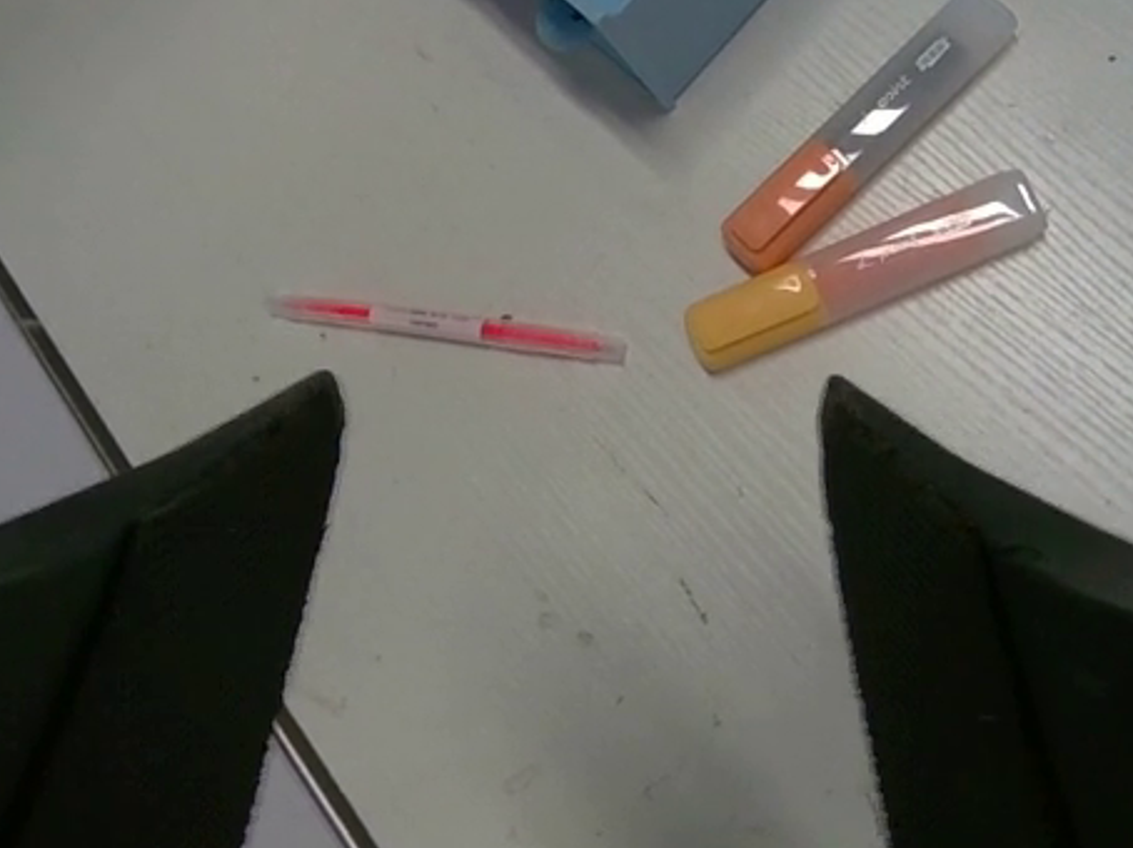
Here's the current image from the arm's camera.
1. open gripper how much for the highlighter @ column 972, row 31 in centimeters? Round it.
2 centimetres
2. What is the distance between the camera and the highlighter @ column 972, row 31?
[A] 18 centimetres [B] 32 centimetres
[B]
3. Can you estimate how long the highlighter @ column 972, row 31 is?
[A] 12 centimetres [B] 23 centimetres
[A]
